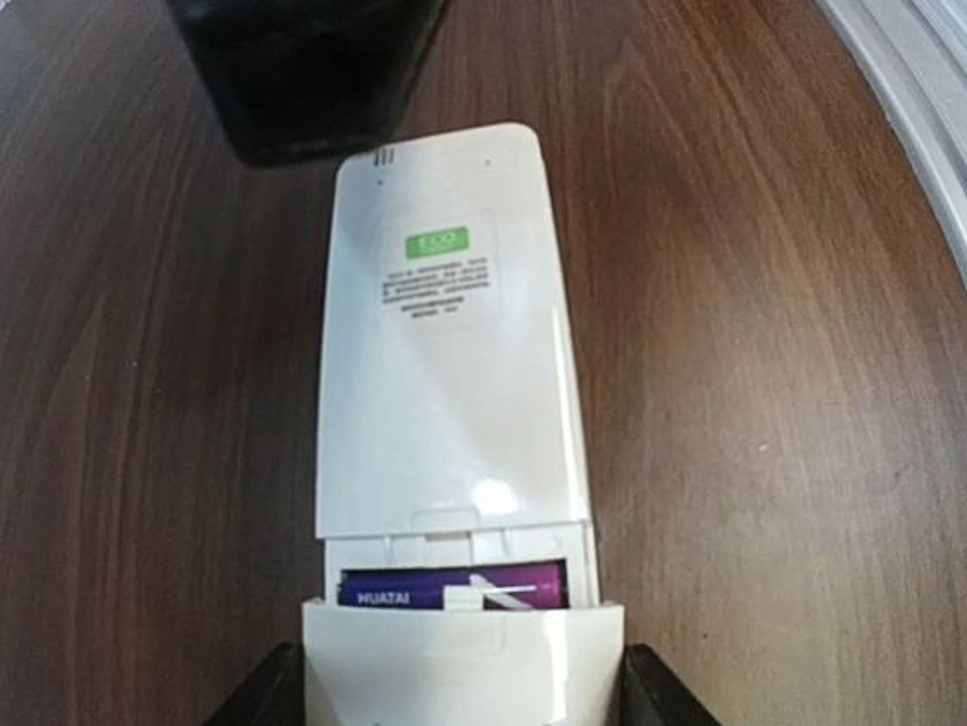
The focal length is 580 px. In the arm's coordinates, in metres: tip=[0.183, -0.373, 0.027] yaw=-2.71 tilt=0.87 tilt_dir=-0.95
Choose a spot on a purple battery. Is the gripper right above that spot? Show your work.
Purple battery: pixel (531, 583)
Going straight down, the gripper lands at: (462, 676)
Gap right in the image ≈ 0.012 m
Gap up in the image ≈ 0.017 m
Image right, in the arm's axes = (cos(yaw), sin(yaw)) = (cos(-2.71), sin(-2.71)) = (-0.908, -0.418)
Image up, in the arm's axes = (-sin(yaw), cos(yaw)) = (0.418, -0.908)
Move = gap right * image right + gap up * image up = 0.012 * (-0.908, -0.418) + 0.017 * (0.418, -0.908) = (-0.004, -0.020) m
Goal = tip + move = (0.183, -0.373) + (-0.004, -0.020) = (0.179, -0.393) m
Length of the move = sqrt((-0.004)^2 + (-0.020)^2) = 0.02040 m
Lined up (within 0.02 m)? 0.02040 >= 0.02, so no
